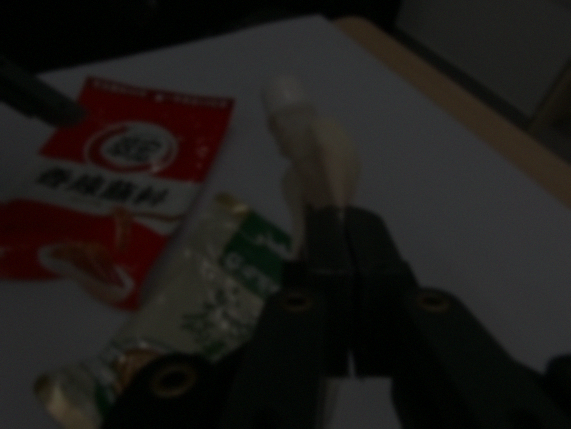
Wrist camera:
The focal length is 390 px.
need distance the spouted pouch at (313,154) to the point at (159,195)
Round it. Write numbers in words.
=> ten inches
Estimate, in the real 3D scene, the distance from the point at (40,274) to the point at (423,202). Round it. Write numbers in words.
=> twelve inches
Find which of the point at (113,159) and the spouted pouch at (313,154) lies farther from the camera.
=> the point at (113,159)
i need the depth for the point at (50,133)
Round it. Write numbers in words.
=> fifteen inches
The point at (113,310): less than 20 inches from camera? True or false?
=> true
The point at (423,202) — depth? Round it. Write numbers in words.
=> fourteen inches
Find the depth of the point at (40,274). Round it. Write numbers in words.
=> eleven inches
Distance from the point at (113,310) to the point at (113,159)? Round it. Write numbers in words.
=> six inches
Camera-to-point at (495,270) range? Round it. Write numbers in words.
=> twelve inches
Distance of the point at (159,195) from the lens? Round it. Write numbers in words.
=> thirteen inches
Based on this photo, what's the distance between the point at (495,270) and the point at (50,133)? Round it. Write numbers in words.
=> sixteen inches
